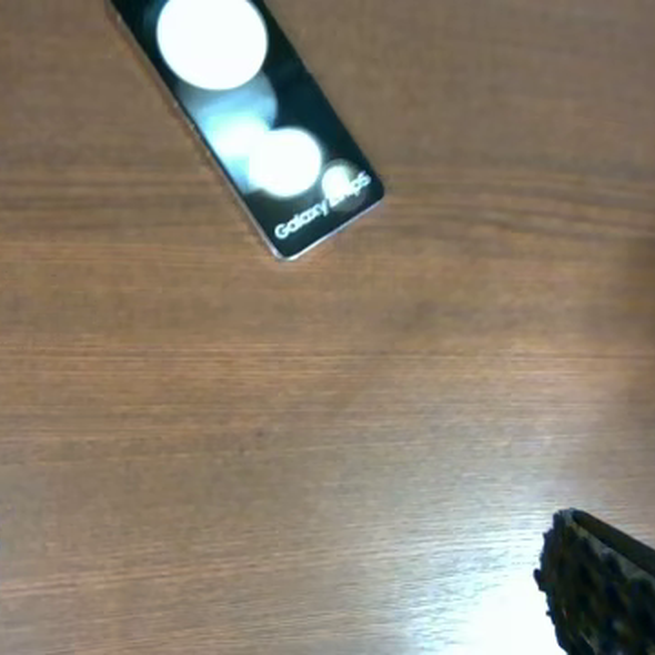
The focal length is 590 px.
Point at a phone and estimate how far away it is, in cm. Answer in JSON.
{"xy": [224, 60], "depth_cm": 30.2}
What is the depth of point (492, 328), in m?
0.33
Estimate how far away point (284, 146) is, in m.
0.30
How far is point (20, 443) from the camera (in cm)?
27.6
